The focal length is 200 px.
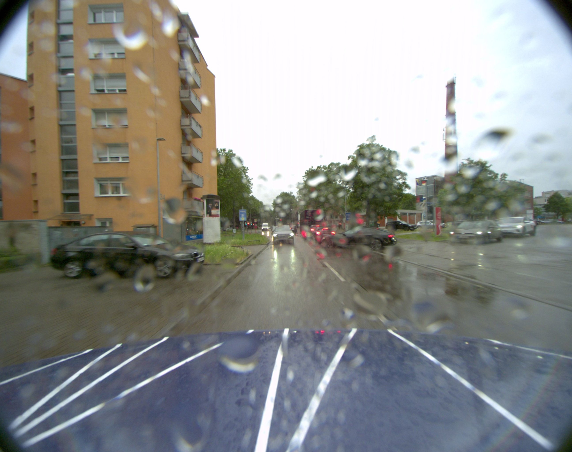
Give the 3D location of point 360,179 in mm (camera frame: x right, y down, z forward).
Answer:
(5862, -3886, 16033)

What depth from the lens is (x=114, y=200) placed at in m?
16.2

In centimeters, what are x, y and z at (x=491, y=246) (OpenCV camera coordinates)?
(1192, 104, 1171)

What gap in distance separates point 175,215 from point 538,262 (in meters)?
23.4

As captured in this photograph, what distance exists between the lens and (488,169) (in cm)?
2346

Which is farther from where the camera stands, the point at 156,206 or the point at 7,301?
the point at 156,206

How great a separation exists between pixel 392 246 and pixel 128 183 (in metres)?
20.3

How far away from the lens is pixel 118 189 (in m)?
16.8

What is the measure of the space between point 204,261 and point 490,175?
1317 inches

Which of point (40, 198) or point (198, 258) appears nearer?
point (198, 258)

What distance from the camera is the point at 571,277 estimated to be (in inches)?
215

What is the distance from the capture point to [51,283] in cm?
612

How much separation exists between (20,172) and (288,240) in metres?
23.2

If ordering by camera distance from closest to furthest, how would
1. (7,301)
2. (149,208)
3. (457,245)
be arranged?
(7,301)
(457,245)
(149,208)

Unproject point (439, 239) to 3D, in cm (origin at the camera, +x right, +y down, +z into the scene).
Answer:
(1274, 90, 1674)

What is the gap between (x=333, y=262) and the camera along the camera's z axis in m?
9.21

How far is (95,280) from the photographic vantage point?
6.46 meters

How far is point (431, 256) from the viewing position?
9.82m

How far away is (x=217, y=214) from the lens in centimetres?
1645

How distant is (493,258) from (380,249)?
4647 mm

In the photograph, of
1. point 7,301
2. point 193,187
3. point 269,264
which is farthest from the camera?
point 193,187

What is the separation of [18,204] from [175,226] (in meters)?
12.3
